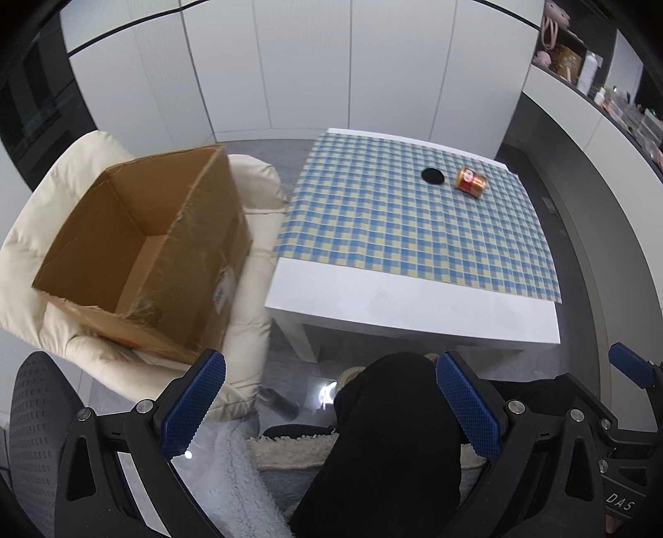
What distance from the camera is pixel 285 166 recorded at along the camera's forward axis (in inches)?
49.16

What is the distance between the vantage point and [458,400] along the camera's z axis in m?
0.085

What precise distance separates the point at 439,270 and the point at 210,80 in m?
1.581

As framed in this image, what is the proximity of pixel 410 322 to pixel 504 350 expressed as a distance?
32.1cm

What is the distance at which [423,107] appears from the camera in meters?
1.060

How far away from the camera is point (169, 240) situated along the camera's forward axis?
225 mm

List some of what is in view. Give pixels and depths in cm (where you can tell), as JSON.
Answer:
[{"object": "white table", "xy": [406, 306], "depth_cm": 37.6}, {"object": "checked cloth", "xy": [414, 232], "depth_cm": 44.5}, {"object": "cream padded chair", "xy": [37, 232]}]

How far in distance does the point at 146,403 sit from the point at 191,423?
0.71 inches

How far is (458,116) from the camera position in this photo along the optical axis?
1043mm

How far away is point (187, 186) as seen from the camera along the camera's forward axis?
380mm

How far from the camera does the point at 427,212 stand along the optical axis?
470mm

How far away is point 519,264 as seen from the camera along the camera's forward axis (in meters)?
0.412

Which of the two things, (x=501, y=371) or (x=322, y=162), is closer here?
(x=322, y=162)

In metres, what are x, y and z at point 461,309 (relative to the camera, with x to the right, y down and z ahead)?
(0.212, 0.046, 0.372)

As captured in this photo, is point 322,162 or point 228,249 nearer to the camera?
point 228,249

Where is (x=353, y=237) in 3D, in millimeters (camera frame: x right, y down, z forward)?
(41, -75, 437)

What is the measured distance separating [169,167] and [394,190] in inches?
17.30

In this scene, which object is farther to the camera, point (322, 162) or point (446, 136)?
point (446, 136)
